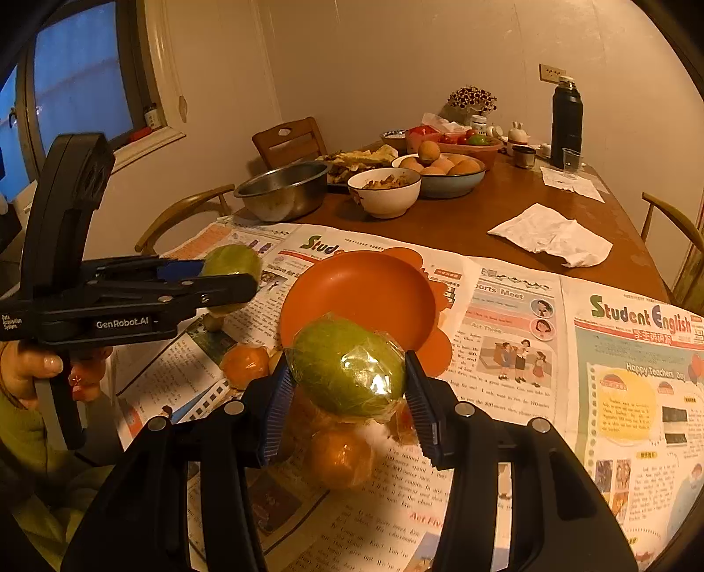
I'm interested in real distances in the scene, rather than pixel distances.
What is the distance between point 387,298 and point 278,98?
57.65 inches

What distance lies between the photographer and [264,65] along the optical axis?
3.331ft

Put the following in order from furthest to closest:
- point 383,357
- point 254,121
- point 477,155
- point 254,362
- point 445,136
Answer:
point 254,121, point 445,136, point 477,155, point 254,362, point 383,357

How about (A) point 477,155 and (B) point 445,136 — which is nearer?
(A) point 477,155

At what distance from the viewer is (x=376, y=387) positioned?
0.097 m

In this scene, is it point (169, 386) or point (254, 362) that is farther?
point (169, 386)

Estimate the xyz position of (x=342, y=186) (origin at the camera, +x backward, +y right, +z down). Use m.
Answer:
(-0.514, -0.011, -0.207)

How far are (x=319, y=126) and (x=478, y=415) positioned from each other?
1.469m

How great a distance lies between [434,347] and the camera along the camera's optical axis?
18.1cm

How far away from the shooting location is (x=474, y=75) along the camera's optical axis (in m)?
0.737

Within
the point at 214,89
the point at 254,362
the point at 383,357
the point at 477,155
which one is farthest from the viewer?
the point at 214,89

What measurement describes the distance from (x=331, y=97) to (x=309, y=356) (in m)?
1.378

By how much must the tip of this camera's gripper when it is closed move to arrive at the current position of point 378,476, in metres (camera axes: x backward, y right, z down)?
(-0.011, 0.018, 0.081)

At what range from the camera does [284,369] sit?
100 mm

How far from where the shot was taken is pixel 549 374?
0.164 m

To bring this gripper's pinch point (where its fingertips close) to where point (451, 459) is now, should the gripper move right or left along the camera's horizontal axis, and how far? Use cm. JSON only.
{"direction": "right", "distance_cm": 2.7}

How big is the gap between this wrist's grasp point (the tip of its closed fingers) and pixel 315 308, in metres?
0.139

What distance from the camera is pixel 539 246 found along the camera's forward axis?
0.281 metres

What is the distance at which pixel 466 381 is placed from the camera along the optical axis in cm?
18.1

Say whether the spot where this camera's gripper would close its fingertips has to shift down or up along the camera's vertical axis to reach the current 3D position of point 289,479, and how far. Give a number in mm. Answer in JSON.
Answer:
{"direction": "down", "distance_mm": 89}

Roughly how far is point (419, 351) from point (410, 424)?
0.173 ft

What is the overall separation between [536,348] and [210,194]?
1.156m

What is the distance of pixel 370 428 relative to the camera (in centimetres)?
16.8

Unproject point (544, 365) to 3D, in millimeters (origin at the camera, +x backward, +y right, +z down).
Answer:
(-172, 160, 62)

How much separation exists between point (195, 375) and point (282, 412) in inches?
7.51

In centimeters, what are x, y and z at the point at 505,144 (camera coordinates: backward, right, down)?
(-65.3, 49.4, -45.8)
